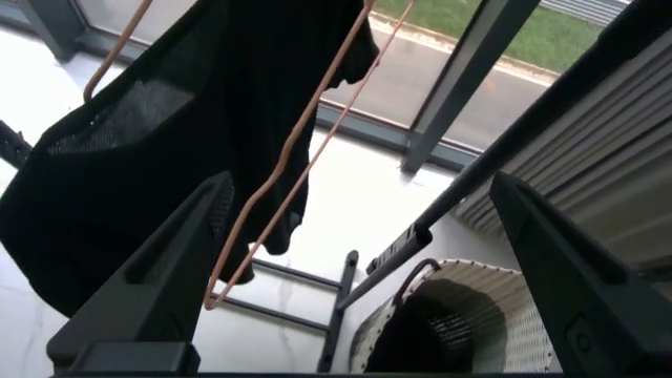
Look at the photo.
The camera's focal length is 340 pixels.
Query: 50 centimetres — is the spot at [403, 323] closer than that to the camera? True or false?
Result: false
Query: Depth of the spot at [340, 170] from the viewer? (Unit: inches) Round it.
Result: 54 inches
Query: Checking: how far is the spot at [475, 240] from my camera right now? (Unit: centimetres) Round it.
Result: 131 centimetres
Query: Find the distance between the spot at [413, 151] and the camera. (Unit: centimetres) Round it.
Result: 129 centimetres
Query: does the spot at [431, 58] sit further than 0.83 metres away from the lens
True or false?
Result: true
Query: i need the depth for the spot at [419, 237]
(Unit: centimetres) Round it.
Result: 48 centimetres
